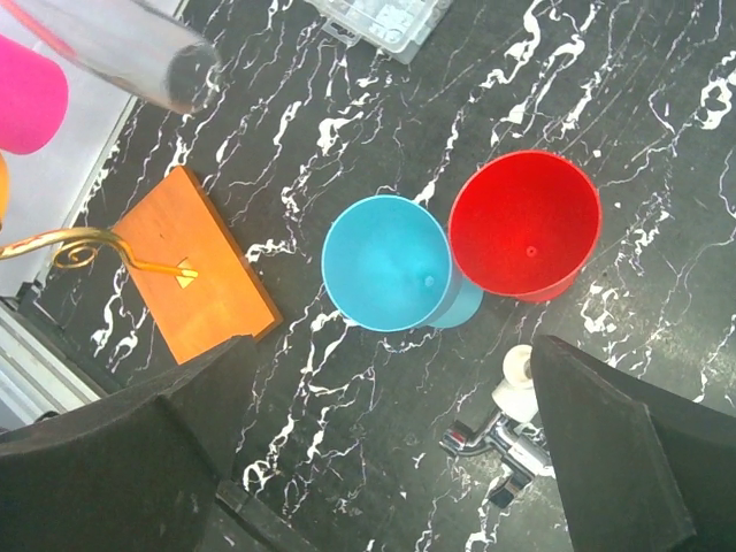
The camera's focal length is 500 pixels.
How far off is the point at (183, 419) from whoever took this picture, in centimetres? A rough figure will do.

~10 centimeters

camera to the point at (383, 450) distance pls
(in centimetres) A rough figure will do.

~46 centimeters

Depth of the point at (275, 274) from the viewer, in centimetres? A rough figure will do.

~52 centimeters

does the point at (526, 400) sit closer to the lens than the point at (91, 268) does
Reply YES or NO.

YES

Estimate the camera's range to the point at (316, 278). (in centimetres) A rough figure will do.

~50 centimeters

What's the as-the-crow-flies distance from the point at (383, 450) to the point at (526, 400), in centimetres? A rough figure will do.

~15 centimeters

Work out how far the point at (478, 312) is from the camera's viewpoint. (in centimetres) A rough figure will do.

~44 centimeters

